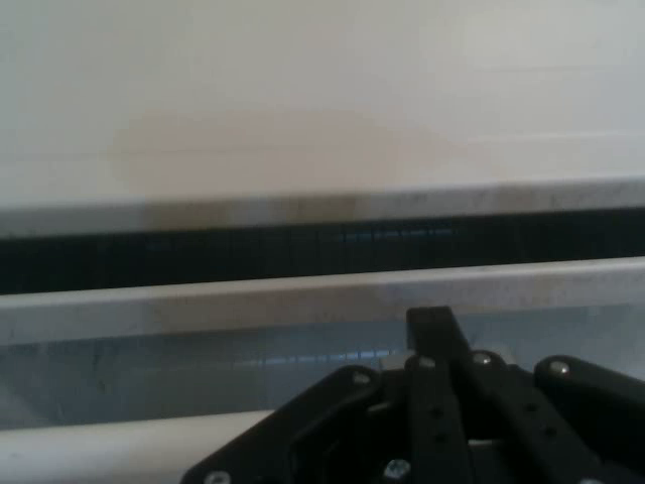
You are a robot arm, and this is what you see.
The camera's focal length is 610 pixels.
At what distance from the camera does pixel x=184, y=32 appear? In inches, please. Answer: About 9.3 inches
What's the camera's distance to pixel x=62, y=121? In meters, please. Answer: About 0.208 meters
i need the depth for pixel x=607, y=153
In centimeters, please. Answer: About 21.1 centimeters
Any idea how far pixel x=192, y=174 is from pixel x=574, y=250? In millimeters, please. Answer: About 146 millimeters
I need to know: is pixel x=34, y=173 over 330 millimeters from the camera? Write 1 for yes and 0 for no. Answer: 0
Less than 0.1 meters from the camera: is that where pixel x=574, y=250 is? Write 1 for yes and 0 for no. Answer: 0
